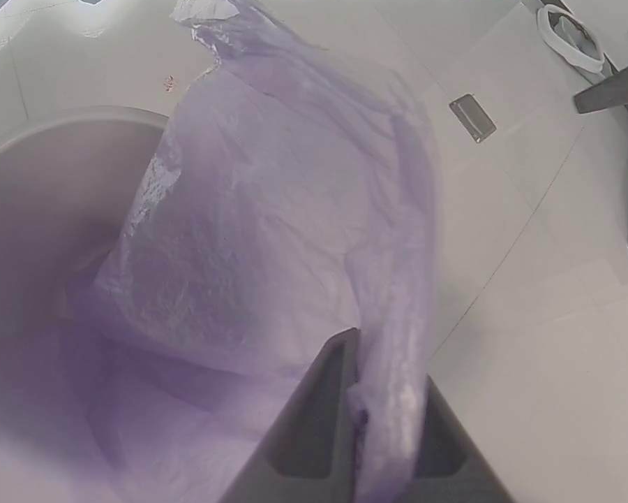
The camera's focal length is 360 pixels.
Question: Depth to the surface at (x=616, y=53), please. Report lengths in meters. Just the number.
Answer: 1.246

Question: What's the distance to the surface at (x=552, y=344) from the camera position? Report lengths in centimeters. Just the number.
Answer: 64.5

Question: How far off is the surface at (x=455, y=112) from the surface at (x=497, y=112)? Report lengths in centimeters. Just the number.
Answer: 17.3

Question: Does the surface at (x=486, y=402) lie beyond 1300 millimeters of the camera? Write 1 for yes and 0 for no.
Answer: 0

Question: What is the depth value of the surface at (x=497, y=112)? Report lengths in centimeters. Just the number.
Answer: 81.7

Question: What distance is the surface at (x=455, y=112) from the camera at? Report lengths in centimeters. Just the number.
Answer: 74.5

